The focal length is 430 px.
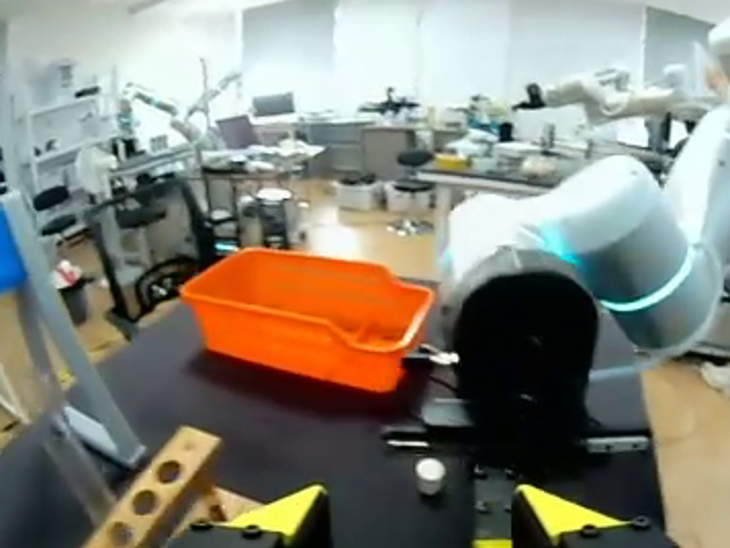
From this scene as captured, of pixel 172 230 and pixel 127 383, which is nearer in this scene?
pixel 127 383

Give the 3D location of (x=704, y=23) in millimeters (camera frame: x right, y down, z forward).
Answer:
(3664, -3097, 3204)

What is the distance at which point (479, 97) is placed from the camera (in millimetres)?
3641

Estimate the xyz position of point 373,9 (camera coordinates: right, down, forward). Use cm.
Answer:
(-0.2, -333.1, 471.4)

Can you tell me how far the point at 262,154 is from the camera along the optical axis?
6.690 feet

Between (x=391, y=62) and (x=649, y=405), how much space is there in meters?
4.754

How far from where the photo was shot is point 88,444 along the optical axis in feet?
1.242

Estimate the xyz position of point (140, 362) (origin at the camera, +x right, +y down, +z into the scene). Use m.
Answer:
(-0.308, 0.110, 0.524)

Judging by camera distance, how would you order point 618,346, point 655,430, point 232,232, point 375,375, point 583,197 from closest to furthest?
1. point 583,197
2. point 375,375
3. point 618,346
4. point 655,430
5. point 232,232

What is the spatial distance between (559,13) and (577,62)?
0.626 m

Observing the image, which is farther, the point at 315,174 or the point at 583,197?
the point at 315,174

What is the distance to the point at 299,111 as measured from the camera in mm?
5609

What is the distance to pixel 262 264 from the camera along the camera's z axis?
61.5cm

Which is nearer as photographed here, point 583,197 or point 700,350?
point 583,197

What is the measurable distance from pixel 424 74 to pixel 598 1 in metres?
2.263

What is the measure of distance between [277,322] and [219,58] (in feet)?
20.752

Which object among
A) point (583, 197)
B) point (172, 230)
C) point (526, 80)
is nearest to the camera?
point (583, 197)

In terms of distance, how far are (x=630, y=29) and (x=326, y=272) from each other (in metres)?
5.084

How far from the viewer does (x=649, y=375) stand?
1581mm

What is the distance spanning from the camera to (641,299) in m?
0.297

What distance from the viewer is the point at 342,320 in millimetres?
586

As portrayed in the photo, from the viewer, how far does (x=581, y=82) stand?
1371 mm

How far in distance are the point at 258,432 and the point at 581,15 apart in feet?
17.101
